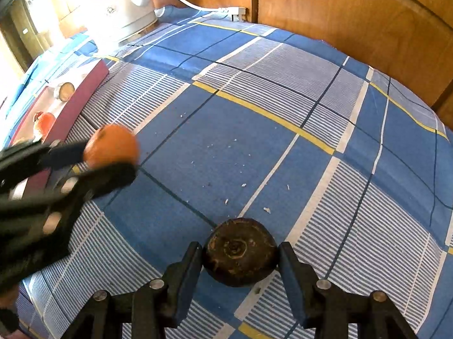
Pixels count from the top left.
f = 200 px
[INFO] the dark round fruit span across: 43 millimeters
